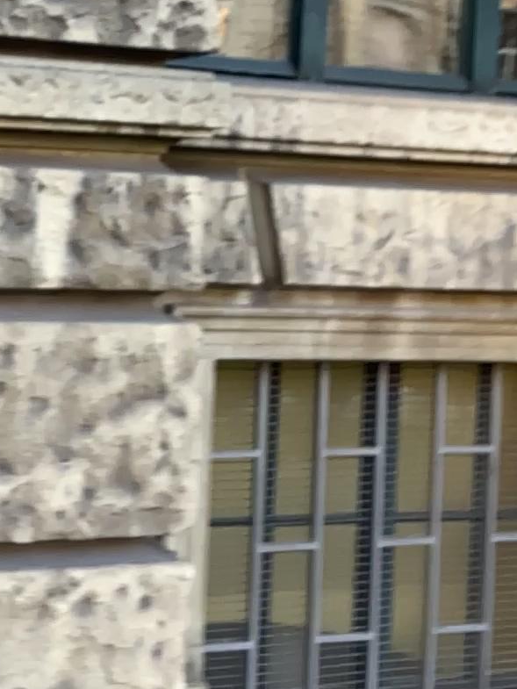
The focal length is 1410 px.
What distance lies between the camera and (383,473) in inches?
151

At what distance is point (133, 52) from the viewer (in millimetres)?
2916

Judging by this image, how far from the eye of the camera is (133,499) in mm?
2973

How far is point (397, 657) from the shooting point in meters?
3.95

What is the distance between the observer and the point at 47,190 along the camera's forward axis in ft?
9.24

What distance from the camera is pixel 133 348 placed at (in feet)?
9.59

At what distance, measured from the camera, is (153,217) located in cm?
296

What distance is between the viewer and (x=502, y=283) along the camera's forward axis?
3688 mm
